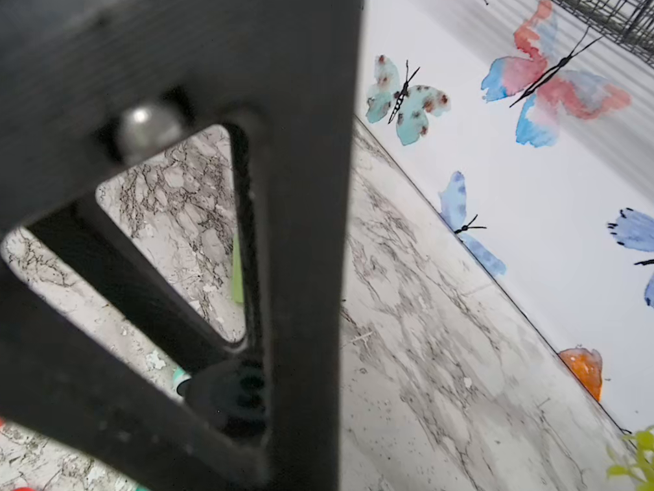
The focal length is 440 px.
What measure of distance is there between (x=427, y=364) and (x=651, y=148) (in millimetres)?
293

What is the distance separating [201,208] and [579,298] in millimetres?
432

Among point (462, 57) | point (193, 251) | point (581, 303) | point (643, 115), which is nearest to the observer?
point (193, 251)

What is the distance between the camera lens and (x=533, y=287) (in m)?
0.595

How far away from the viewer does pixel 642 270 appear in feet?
1.707

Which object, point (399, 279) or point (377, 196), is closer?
point (399, 279)

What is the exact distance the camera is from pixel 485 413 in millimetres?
458

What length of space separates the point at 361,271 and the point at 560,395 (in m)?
0.233

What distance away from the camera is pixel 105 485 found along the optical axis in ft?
0.868

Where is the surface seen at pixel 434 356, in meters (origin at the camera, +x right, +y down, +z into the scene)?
(0.101, 0.103, 0.474)

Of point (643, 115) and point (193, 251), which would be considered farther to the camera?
point (643, 115)

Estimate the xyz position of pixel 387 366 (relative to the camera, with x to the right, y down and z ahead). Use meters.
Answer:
(0.052, 0.105, 0.437)

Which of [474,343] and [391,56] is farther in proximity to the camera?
[391,56]

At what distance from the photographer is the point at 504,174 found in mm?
595

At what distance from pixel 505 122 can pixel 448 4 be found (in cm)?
16.6

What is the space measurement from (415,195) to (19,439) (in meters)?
0.534

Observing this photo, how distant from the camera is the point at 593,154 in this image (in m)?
0.531

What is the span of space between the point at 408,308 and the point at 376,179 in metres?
0.199

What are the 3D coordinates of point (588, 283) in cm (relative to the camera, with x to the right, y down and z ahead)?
(27.6, 3.8, 55.4)

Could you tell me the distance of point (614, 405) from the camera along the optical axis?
0.558 m

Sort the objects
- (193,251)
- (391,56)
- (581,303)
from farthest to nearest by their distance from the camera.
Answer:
1. (391,56)
2. (581,303)
3. (193,251)

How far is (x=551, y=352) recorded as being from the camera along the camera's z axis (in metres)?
0.562

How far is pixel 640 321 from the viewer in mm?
529
